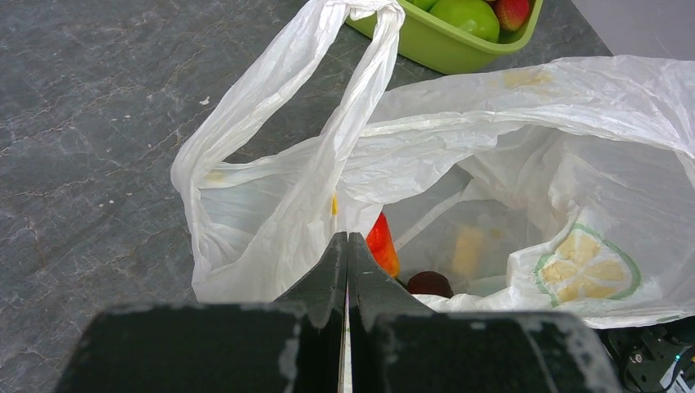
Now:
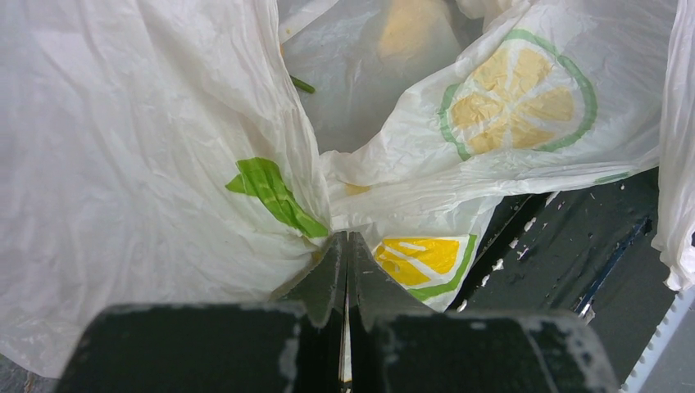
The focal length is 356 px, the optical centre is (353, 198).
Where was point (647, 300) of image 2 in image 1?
out of view
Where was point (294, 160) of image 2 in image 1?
hidden
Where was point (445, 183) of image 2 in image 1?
hidden
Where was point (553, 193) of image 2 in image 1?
hidden
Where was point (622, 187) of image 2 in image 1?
hidden
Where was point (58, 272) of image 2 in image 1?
hidden
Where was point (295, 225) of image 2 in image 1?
hidden
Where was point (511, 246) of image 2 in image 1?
out of view
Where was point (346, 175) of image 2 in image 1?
hidden
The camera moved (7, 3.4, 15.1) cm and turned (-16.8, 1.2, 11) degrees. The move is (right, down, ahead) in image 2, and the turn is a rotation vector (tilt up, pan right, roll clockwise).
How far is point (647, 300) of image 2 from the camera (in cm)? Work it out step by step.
In image 1: out of view, so can't triangulate
Depth ≈ 22.9 cm
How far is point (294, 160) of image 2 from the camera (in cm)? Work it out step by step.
In image 1: hidden, so can't triangulate
Depth ≈ 15.3 cm
